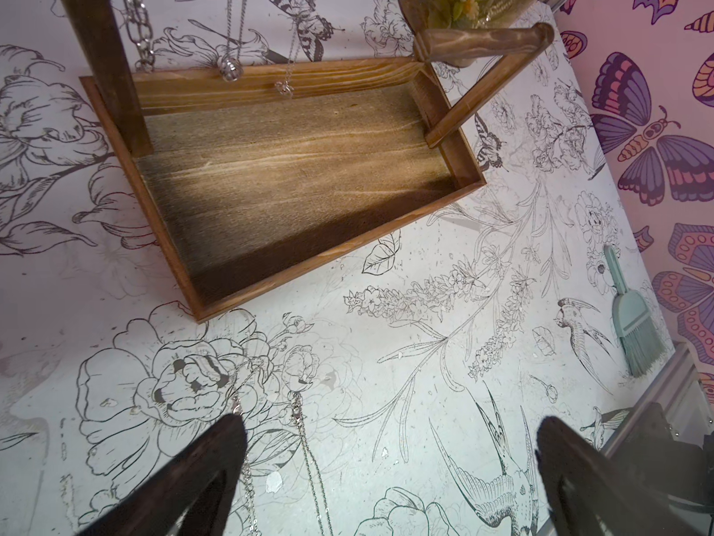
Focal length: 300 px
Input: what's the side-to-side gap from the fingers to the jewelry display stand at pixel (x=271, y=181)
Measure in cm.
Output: 10.2 to the left
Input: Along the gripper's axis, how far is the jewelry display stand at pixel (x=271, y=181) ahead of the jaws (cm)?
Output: 19.1
